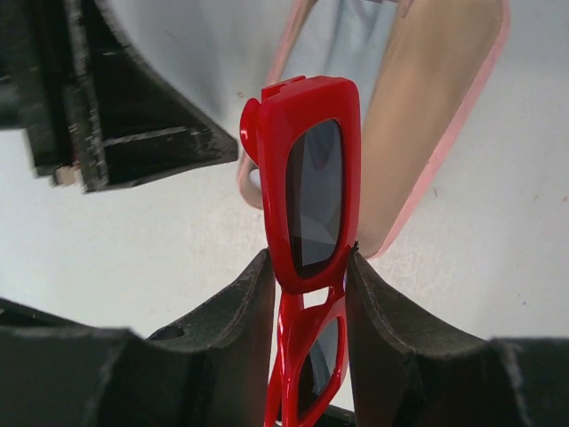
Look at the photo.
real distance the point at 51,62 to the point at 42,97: 14 mm.
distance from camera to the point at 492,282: 251 mm.
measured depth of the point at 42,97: 163 mm.
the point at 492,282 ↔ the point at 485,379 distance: 253 mm.
